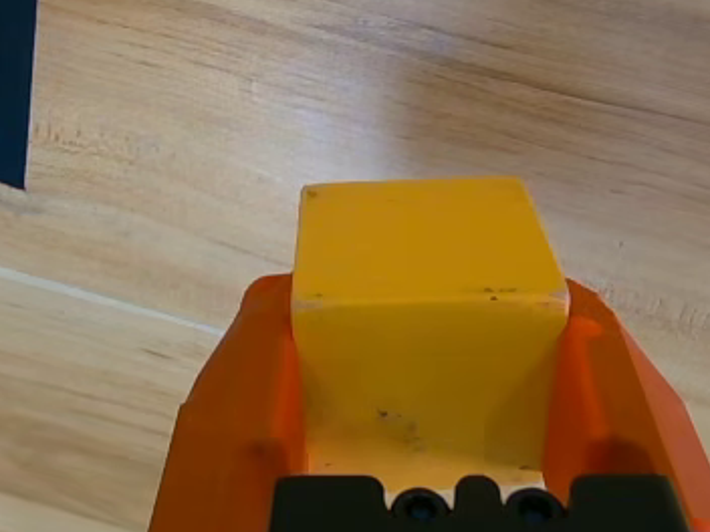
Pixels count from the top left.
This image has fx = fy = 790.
hey which is further back, the point at x=331, y=3 or the point at x=313, y=277
the point at x=331, y=3
how far away is the point at x=17, y=458 from the point at x=704, y=7
A rough figure will do.
10 inches
i need the depth for the point at x=664, y=522
A rough figure will do.
3 inches
Estimate the distance between the camera and the point at x=17, y=458. A rough figure will do.
11 inches
Camera-to-point at x=704, y=7 range? A rough figure will do.
7 inches
i need the depth for the point at x=388, y=107
A rough figure will do.
8 inches
